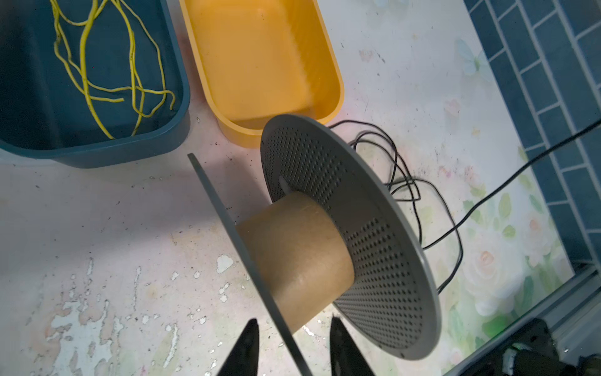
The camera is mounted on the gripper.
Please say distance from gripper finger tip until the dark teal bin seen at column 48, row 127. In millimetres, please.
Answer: 318 mm
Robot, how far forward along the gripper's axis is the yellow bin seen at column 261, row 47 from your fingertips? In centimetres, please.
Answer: 31.5 cm
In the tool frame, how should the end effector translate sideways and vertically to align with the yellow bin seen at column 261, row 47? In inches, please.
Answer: left 1.6 in, up 5.6 in
